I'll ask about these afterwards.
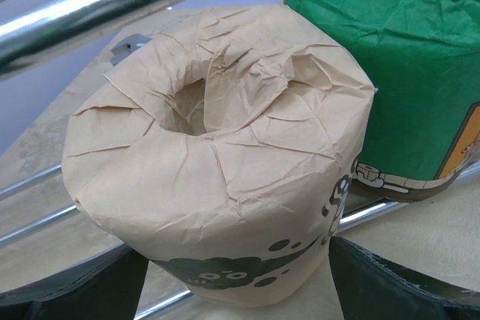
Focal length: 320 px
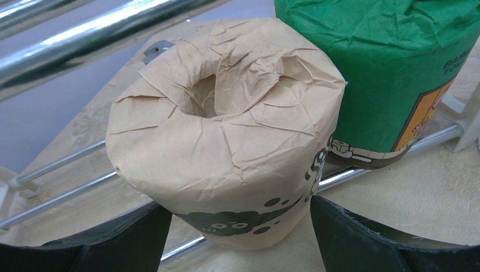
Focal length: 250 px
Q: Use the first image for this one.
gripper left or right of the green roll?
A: left
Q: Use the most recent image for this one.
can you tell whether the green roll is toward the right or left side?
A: right
